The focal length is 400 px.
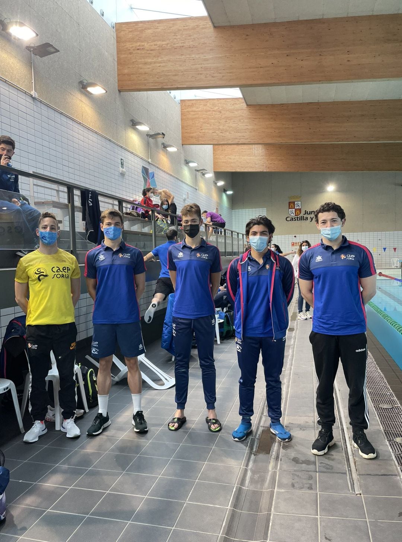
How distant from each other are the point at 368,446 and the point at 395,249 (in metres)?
21.2

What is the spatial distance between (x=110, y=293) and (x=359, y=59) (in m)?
7.00

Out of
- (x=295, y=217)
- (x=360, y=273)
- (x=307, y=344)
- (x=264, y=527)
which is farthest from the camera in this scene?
(x=295, y=217)

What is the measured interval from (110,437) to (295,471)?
1485mm

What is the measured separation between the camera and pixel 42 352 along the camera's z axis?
313 centimetres

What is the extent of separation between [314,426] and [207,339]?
44.9 inches

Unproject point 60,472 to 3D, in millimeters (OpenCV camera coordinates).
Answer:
(-952, 1358, 2684)

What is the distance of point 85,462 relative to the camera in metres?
2.81

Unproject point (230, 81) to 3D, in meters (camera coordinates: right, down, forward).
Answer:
(0.60, -3.92, 8.20)

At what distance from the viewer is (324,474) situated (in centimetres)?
254

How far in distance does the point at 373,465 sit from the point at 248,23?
8084 millimetres

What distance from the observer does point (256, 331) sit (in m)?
3.02

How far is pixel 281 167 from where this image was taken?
16.7 meters

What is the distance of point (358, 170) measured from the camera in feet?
55.0

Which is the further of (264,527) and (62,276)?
(62,276)

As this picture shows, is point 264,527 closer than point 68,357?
Yes

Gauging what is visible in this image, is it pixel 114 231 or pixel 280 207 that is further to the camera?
pixel 280 207

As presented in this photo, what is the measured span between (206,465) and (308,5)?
25.4 feet

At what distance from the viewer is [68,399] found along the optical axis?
3312mm

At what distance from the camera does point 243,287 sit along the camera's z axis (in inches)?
121

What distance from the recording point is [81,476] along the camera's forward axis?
261 centimetres

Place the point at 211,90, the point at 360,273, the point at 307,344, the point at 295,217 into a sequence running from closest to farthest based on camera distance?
1. the point at 360,273
2. the point at 307,344
3. the point at 211,90
4. the point at 295,217

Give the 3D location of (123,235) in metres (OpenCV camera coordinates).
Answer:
(-1.04, -0.47, 5.32)
